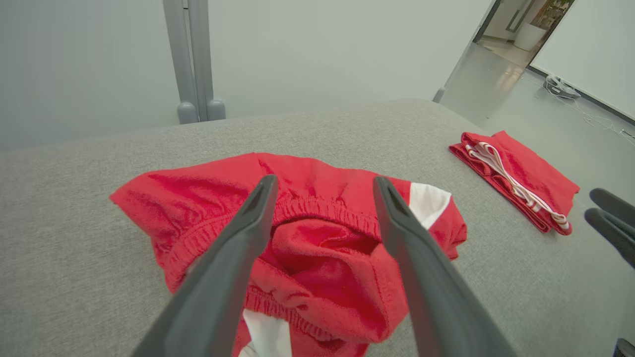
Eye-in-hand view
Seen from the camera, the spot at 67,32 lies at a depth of 38 cm.
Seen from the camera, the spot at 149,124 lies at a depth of 56 cm.
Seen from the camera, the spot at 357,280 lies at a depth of 13 cm.
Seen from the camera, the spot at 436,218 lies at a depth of 20 cm.
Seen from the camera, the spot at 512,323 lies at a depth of 21 cm.
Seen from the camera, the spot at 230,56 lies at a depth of 55 cm.
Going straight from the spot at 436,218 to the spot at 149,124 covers 63 cm.
